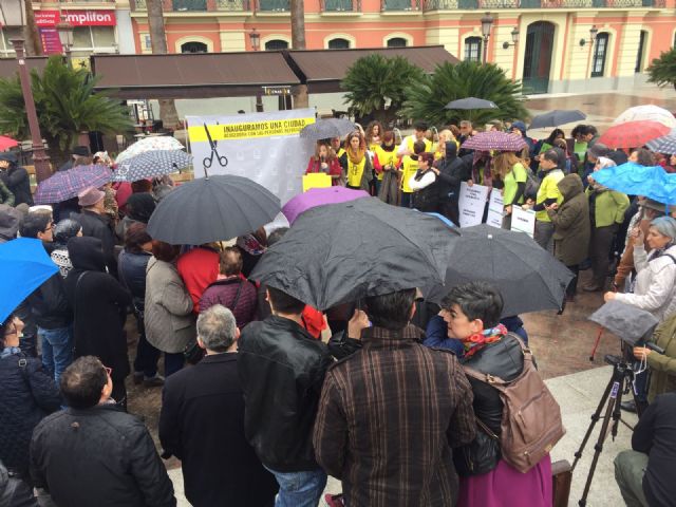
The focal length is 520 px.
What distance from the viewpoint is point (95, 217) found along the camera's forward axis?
5094 millimetres

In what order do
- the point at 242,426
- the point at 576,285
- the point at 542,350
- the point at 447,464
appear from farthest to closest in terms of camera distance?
the point at 576,285, the point at 542,350, the point at 242,426, the point at 447,464

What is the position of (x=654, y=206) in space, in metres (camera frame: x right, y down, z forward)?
(2.74, -0.41, 4.54)

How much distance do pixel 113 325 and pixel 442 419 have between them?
9.05ft

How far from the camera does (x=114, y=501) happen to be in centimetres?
240

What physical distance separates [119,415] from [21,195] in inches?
244

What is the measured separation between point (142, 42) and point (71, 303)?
1034 inches

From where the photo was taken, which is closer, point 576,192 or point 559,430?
point 559,430

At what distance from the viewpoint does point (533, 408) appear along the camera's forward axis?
2.28 metres

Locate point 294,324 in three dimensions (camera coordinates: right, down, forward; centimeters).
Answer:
(-20, 33, 241)

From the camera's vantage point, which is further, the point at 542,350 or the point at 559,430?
the point at 542,350

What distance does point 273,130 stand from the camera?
305 inches

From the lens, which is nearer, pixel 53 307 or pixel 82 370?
pixel 82 370

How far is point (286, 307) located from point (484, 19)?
12912 mm

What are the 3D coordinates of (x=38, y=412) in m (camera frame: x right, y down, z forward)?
(-1.73, 0.92, 3.03)

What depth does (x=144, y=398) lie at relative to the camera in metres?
4.65

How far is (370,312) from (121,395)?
2.80 meters

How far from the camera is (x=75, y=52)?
26.3 meters

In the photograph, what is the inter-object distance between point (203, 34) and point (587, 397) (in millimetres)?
27264

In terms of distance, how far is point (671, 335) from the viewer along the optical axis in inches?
124

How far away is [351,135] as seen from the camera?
315 inches

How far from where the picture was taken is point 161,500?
8.24ft

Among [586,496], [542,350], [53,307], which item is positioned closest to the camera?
[586,496]
